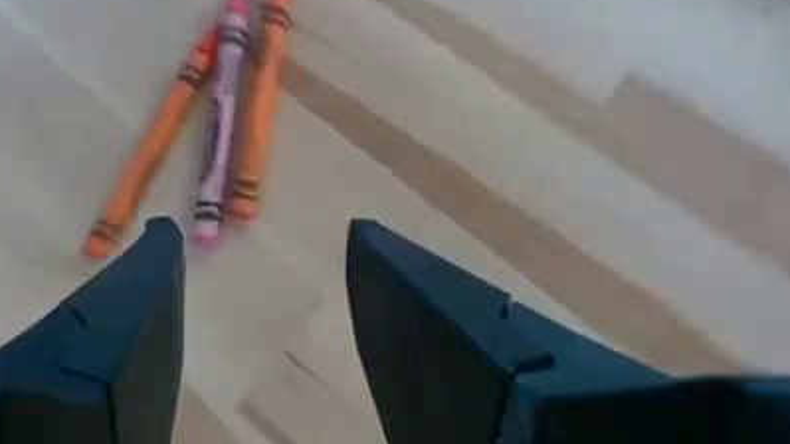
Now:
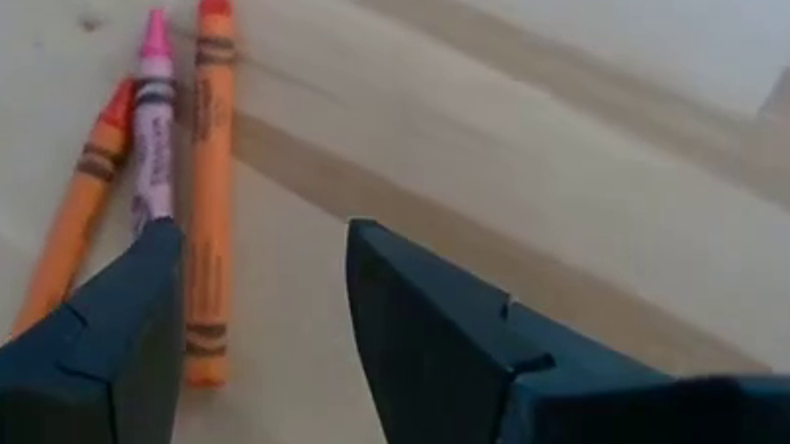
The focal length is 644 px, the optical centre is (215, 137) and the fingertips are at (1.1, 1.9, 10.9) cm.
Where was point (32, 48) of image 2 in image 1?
out of view
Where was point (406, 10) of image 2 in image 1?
[402, 8]
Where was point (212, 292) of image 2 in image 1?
[251, 160]
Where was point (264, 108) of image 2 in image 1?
[302, 57]
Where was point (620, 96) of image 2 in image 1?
[525, 79]
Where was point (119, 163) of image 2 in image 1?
[204, 77]
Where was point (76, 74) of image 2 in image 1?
[181, 17]
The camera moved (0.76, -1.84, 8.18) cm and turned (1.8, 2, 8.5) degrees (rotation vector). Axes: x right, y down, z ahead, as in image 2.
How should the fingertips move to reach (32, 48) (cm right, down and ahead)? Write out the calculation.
In image 1: out of view, so can't triangulate
Depth by eye ≈ 16.0 cm
Right of the camera = (x - centre x) · depth / focal length = (32 - 215) · 16.0 / 644 = -4.5 cm
Down from the camera = (y - centre y) · depth / focal length = (48 - 137) · 16.0 / 644 = -2.2 cm
Offset = (right, down, depth) - fingertips = (-4.5, -2.2, 16.0) - (1.1, 1.9, 10.9) = (-5.6, -4.1, 5.1) cm
Between the fingers? no
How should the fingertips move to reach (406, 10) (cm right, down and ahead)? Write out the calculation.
In image 1: (402, 8)
Lens distortion: small
Corrected for the turn = (402, 8) rotated by (-1.8, -2, -8.5) degrees = (358, 6)
Parallax in x = 358 - 406 = -48 px
Pixels from centre = 358 - 215 = 143 px
Depth = (focal length · move right - pixels from centre · move ahead) / parallax = (644 · 0.76 - 143 · 8.18) / (-48) = (489.44 - 1169.74) / (-48) = -680.3 / (-48) = 14.2 cm
Right of the camera = (x - centre x) · depth / focal length = (406 - 215) · 14.2 / 644 = 4.2 cm
Down from the camera = (y - centre y) · depth / focal length = (10 - 137) · 14.2 / 644 = -2.8 cm
Offset = (right, down, depth) - fingertips = (4.2, -2.8, 14.2) - (1.1, 1.9, 10.9) = (3.1, -4.7, 3.3) cm
Between the fingers? no
